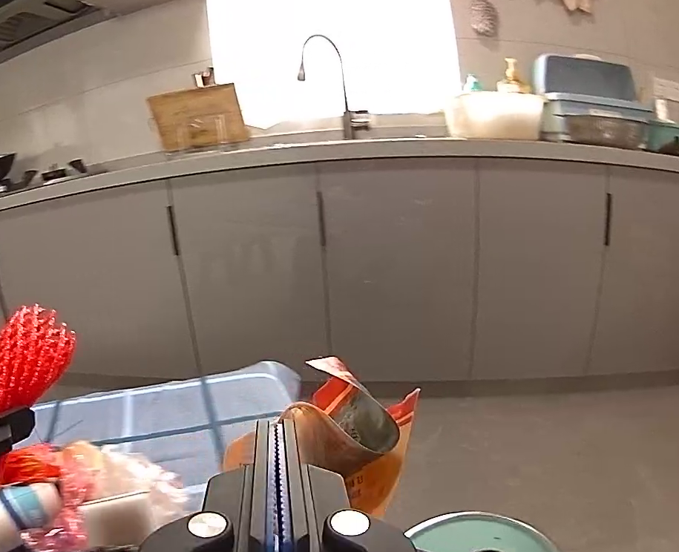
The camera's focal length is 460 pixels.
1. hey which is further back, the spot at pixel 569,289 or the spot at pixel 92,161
The more distant is the spot at pixel 92,161.
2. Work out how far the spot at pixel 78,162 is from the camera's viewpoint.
Roughly 5.2 ft.
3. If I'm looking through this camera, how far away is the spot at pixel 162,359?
I'd say 4.6 ft.
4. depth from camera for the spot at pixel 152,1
It's roughly 5.0 ft from the lens.
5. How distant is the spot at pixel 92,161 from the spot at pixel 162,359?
My estimate is 3.4 ft.
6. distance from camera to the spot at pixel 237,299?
About 4.4 ft.
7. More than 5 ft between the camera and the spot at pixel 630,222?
No
